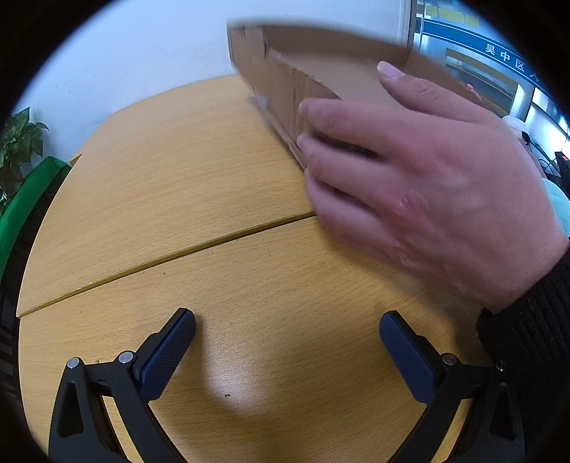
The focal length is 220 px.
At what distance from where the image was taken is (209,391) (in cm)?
7.9

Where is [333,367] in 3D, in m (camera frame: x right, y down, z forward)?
(0.022, 0.056, 0.089)

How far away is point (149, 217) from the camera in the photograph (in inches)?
5.37

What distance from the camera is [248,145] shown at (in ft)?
0.645

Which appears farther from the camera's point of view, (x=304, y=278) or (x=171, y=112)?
(x=171, y=112)

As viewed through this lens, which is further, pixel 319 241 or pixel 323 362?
pixel 319 241

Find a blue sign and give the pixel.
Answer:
(506, 57)

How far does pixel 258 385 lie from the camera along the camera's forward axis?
8.3cm

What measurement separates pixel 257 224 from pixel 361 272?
0.068 metres

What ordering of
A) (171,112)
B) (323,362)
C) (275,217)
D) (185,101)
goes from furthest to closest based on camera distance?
(185,101)
(171,112)
(275,217)
(323,362)

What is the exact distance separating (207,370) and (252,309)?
1.47 inches

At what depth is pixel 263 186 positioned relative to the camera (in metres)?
0.155

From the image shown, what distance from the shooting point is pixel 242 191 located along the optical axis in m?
0.151

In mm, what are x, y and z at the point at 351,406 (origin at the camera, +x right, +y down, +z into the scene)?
(30, 72, 77)

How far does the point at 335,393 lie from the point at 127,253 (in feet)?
0.482

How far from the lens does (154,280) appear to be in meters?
0.108

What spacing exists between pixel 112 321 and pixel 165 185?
0.116 m

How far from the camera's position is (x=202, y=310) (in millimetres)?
101
